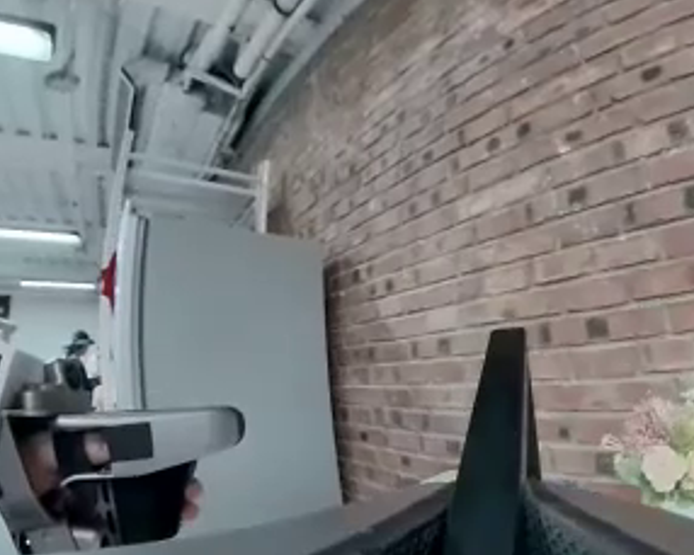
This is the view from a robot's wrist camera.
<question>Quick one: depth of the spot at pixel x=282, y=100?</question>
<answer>I'd estimate 203.3 cm.</answer>
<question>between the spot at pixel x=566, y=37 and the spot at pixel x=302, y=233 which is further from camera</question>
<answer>The spot at pixel x=302, y=233 is deeper.</answer>
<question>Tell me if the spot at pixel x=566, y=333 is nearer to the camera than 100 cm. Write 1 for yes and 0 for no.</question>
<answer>1</answer>
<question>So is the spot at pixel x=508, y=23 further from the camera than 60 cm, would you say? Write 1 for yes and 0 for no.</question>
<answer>1</answer>
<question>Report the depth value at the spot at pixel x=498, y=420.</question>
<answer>Maybe 10.6 cm.</answer>
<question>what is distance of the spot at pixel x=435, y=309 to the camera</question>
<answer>The spot at pixel x=435, y=309 sits about 85.4 cm away.</answer>
